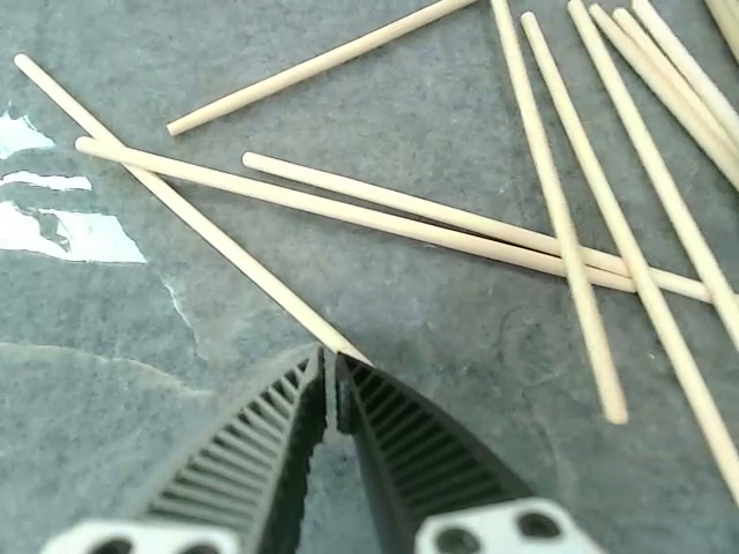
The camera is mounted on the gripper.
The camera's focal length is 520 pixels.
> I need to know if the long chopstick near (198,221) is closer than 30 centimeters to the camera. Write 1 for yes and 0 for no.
1
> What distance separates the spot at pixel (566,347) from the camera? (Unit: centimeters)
16.4 centimeters
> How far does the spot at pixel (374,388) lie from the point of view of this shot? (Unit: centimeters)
11.4 centimeters
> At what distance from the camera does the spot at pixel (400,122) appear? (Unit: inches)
7.7 inches
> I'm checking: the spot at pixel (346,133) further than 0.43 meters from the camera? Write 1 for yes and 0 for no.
0
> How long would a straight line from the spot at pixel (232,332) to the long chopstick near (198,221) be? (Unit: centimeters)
4.1 centimeters
